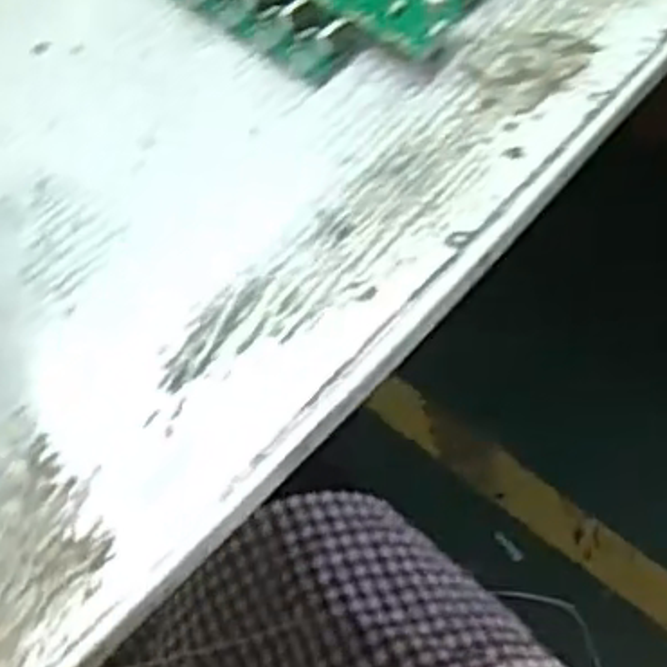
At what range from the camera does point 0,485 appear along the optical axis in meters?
0.356

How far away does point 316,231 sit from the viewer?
407mm

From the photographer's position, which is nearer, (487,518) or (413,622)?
(413,622)

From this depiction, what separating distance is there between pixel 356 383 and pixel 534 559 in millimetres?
726

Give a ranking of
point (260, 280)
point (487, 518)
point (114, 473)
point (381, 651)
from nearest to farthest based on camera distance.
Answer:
1. point (114, 473)
2. point (260, 280)
3. point (381, 651)
4. point (487, 518)

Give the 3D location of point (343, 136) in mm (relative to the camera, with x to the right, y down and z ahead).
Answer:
(4, -78, 428)

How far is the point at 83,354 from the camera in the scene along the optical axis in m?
0.381

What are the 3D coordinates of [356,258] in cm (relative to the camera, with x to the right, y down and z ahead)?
(0.8, -2.8, 40.0)

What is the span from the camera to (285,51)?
17.49 inches

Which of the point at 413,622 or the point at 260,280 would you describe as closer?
the point at 260,280

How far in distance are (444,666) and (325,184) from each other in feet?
0.788

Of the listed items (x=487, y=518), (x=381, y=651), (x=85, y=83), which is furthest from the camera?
(x=487, y=518)

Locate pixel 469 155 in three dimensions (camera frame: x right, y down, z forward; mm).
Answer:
(53, -69, 422)

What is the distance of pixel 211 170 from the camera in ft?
1.381

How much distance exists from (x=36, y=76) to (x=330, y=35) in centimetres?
12.2

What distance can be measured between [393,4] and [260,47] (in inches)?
2.26

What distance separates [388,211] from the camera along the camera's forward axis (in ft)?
1.347

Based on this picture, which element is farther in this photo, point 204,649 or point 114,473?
point 204,649

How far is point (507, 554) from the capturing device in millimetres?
1042

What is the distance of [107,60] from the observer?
44.4 centimetres

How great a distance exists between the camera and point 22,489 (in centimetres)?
35.5

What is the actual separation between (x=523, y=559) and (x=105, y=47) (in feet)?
2.413

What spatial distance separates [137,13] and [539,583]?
74.1 cm
